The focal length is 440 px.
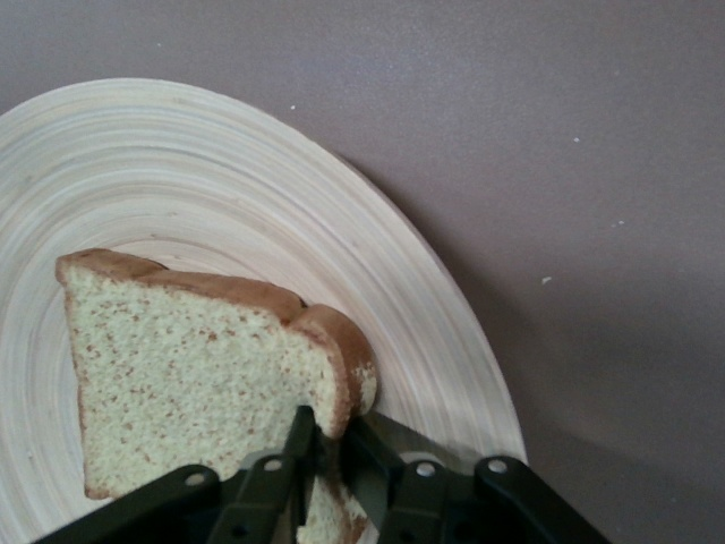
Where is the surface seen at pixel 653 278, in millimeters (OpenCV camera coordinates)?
(92, 1, 139)

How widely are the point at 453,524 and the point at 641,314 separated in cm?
9.3

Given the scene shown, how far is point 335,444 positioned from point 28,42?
0.766ft

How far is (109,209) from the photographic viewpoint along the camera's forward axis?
17.5 centimetres

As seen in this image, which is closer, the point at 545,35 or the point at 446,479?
the point at 446,479

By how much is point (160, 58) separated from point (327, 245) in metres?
0.121

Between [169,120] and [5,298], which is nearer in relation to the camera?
[169,120]

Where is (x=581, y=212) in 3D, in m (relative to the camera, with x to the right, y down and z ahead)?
(0.071, -0.020, 0.143)

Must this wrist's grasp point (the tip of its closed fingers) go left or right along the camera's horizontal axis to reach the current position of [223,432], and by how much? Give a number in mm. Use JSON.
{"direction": "left", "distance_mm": 41}

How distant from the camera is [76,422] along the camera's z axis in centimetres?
21.4

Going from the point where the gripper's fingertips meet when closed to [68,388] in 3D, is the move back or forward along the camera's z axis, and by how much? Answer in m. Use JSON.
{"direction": "forward", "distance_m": 0.047}

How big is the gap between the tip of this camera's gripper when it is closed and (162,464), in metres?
0.073

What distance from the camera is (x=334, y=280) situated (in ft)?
0.468

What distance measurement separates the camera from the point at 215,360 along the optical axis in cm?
15.3

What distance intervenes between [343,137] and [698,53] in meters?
0.113

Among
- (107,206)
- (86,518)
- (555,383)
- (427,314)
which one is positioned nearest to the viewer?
(86,518)

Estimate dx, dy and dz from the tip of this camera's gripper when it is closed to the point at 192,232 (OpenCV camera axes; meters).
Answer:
(-0.056, -0.075, 0.004)

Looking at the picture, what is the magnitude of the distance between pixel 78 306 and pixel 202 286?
5.7 cm

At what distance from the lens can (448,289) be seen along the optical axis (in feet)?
0.397

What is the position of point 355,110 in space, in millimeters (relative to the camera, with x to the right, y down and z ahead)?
(-4, -60, 162)

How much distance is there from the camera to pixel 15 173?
0.175m

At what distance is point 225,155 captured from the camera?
5.65 inches

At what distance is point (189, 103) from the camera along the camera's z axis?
0.139 m

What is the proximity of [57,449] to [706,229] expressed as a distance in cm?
29.1

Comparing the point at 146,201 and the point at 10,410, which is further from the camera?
the point at 10,410

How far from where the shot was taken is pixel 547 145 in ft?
0.468

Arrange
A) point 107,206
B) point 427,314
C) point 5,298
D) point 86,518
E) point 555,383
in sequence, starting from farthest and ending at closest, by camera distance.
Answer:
1. point 5,298
2. point 107,206
3. point 555,383
4. point 427,314
5. point 86,518
